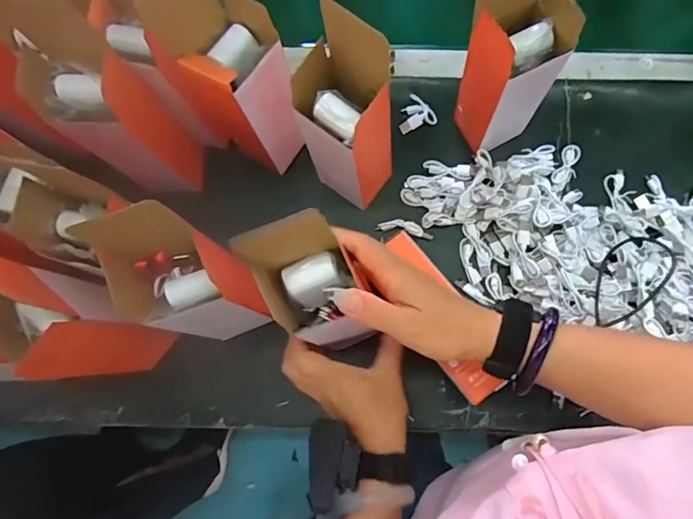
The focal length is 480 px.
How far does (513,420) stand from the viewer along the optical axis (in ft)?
1.600

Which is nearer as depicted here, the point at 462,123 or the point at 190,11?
the point at 190,11

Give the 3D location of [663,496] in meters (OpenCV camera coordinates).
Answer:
(0.165, 0.123, 0.236)

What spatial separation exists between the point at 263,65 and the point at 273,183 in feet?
0.564

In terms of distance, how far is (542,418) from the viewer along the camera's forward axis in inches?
18.84

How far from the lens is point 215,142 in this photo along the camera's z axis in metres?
0.571

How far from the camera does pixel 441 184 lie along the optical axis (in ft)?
1.780

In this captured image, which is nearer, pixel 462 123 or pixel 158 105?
pixel 158 105

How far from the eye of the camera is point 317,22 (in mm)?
668

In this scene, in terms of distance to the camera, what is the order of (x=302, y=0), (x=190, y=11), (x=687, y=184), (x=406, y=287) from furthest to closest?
(x=302, y=0), (x=687, y=184), (x=190, y=11), (x=406, y=287)

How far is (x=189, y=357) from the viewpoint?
534 millimetres

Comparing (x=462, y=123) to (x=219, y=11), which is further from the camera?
(x=462, y=123)

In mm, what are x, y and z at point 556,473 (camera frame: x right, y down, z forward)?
(129, 131, 283)

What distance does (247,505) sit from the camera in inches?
48.72

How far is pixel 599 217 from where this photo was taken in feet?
1.624

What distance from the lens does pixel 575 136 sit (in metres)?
0.547

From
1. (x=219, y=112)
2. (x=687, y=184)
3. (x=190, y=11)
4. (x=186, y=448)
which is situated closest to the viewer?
(x=190, y=11)

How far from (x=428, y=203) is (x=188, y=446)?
0.853m

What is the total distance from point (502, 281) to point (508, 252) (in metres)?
0.033

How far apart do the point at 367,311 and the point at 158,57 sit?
0.272 m

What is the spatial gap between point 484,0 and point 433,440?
0.535 metres

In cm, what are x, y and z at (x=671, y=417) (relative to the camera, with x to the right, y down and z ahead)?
(21.7, 10.5, 30.2)

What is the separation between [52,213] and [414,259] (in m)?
0.306
